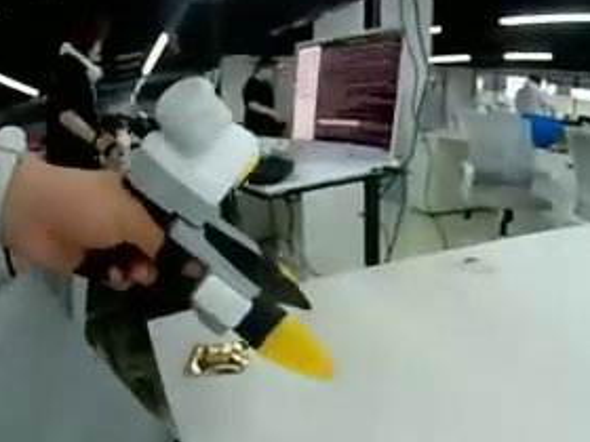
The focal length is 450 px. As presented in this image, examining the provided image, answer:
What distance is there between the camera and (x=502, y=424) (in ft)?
0.951

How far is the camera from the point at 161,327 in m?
0.503

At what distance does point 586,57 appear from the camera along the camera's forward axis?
4643 mm

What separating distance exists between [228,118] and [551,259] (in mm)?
596

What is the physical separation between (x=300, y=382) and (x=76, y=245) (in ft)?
0.742

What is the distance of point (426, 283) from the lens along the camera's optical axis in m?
0.574

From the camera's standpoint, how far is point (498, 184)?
2.622 metres

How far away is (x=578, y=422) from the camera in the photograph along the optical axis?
0.274 meters

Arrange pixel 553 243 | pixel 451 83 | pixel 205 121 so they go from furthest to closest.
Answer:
1. pixel 451 83
2. pixel 553 243
3. pixel 205 121

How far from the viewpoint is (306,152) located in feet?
2.643

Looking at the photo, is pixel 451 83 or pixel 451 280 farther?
pixel 451 83

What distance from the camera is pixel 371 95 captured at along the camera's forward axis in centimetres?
75.3

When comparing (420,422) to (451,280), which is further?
(451,280)

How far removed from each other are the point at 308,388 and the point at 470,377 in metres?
0.146

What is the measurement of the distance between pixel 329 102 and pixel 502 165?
216.0cm

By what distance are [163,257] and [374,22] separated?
2.352 ft

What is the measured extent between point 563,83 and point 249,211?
15.283 feet

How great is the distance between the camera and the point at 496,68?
5.223 meters

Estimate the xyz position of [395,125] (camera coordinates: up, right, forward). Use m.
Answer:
(0.161, 0.157, 0.712)

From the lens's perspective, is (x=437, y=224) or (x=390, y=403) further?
(x=437, y=224)

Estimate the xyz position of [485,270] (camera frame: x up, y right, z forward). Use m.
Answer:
(-0.068, 0.277, 0.608)

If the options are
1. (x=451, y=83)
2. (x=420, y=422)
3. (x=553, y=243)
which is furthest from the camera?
(x=451, y=83)

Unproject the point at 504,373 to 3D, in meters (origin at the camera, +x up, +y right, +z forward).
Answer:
(-0.136, 0.189, 0.355)
